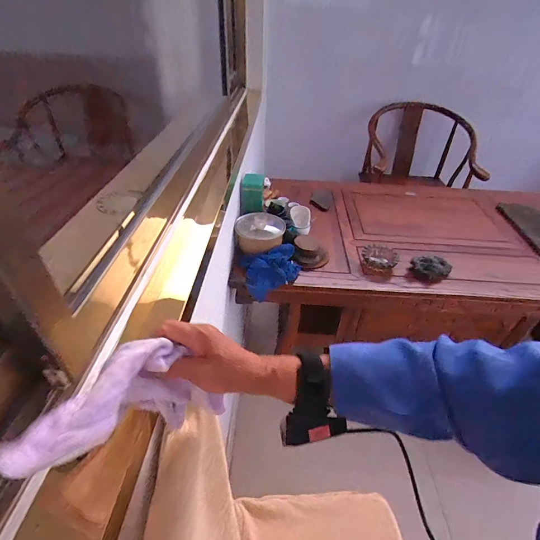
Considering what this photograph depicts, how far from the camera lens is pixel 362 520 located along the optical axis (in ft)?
2.47

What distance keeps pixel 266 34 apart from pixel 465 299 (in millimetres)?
1324

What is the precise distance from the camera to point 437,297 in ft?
3.21

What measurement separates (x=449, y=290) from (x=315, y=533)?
733 millimetres

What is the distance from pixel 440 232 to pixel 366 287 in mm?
452

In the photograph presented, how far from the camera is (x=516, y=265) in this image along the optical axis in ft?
3.61

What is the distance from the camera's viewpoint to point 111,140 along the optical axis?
1.87 metres

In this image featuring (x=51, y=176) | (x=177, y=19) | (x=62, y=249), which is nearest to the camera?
(x=62, y=249)

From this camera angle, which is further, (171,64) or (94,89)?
(94,89)

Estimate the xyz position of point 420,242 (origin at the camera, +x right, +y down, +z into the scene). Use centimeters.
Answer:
(54.4, -9.8, 116.9)

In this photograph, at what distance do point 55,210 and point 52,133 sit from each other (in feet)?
1.67

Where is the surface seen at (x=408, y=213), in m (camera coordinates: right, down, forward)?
(0.550, -0.225, 1.277)

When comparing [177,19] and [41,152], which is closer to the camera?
[177,19]

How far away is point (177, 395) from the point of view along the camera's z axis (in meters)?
0.35

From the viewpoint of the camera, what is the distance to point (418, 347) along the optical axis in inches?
13.96

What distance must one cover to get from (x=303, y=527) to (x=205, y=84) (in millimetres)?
1523

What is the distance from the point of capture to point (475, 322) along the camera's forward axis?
1.08 m

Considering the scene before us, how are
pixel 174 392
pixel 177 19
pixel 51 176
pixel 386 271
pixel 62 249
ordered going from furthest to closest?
pixel 51 176 → pixel 177 19 → pixel 386 271 → pixel 62 249 → pixel 174 392

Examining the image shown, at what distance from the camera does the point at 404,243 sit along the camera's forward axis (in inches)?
45.51

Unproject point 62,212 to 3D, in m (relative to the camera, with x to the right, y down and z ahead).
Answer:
(-1.352, -0.374, 2.106)

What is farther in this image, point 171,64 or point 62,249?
point 171,64

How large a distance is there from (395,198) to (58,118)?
1798mm

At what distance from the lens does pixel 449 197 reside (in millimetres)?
1379
